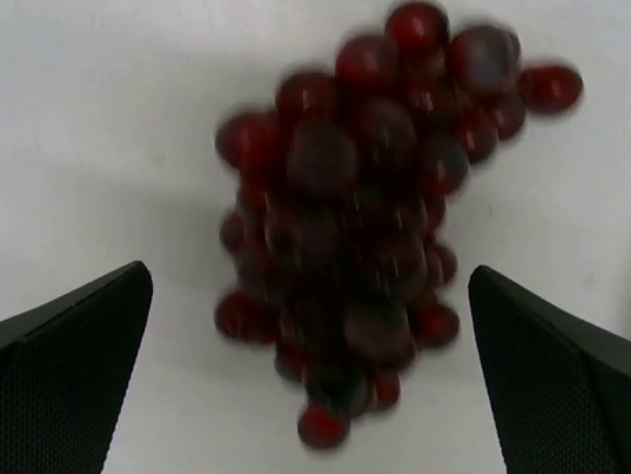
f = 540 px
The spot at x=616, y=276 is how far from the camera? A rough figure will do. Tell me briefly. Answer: It's roughly 22 cm from the lens.
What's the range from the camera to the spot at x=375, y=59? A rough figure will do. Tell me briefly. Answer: About 15 cm from the camera.
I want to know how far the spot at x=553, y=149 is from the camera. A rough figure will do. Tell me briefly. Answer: It's 20 cm away.
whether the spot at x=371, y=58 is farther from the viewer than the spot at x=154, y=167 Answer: no
